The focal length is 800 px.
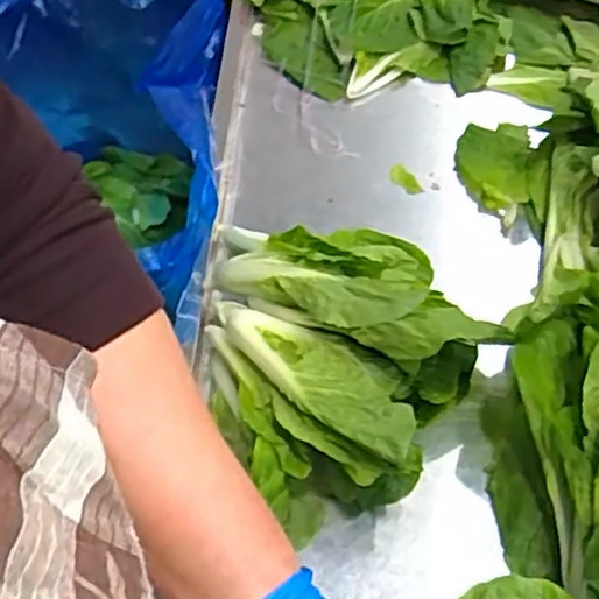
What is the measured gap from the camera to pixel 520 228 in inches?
25.65

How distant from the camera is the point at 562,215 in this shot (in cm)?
61.4

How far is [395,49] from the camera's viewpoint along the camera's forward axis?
0.736 m

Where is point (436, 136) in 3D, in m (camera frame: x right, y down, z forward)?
(0.123, -0.146, 0.704)

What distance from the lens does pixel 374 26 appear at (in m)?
0.749

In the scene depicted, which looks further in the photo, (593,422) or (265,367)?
(265,367)

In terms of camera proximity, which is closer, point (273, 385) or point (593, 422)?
point (593, 422)

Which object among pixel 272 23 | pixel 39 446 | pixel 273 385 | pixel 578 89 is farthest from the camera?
pixel 272 23

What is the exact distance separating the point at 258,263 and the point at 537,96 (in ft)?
1.057

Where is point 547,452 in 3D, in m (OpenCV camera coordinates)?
(0.145, 0.089, 0.476)

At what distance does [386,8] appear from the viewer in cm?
75.8

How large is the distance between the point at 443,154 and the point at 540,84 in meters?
0.117

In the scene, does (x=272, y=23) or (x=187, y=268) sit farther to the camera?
(x=272, y=23)

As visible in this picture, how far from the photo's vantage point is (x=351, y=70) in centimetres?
74.2

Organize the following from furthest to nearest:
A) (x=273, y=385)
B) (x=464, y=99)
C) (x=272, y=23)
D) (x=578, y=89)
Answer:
1. (x=272, y=23)
2. (x=464, y=99)
3. (x=578, y=89)
4. (x=273, y=385)

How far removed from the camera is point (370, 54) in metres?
0.732

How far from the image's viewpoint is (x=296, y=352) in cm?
52.1

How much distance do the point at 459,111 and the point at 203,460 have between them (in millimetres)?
490

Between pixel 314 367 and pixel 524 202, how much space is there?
254 mm

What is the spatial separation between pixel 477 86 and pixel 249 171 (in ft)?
0.743

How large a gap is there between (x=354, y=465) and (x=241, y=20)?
50.6cm

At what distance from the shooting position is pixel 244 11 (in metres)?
0.804

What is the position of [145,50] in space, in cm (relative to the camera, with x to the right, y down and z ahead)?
(-15.8, -25.5, 80.1)
